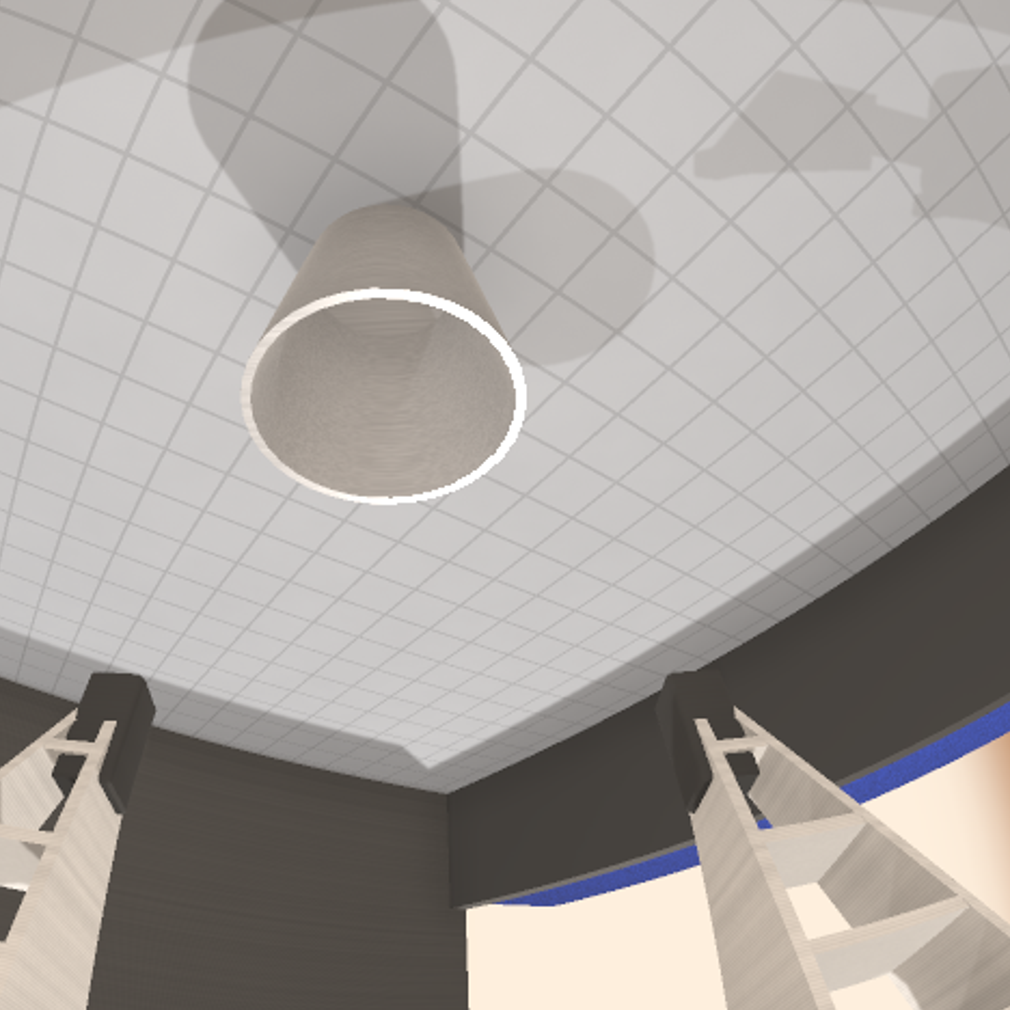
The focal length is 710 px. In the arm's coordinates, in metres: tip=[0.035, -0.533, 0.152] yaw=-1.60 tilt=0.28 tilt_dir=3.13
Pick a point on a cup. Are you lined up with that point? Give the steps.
Cup: at (383, 365)
Going straight down, the gripper lands at: (401, 168)
Error right in the picture ≈ -0.008 m
Error up in the picture ≈ -0.073 m
Picture right, in the arm's axes = (cos(yaw), sin(yaw)) = (cos(-1.60), sin(-1.60)) = (-0.029, -1.000)
Picture up, in the arm's axes = (-sin(yaw), cos(yaw)) = (1.000, -0.029)
Move = error right × picture right + error up × picture up = -0.008 × (-0.029, -1.000) + (-0.073) × (1.000, -0.029) = (-0.073, 0.010) m
New position = tip + move = (0.035, -0.533) + (-0.073, 0.010) = (-0.038, -0.523) m
Distance to move = √((-0.073)² + 0.010²) = 0.074 m
Lined up (within 0.02 m)? 0.074 ≥ 0.02, so no
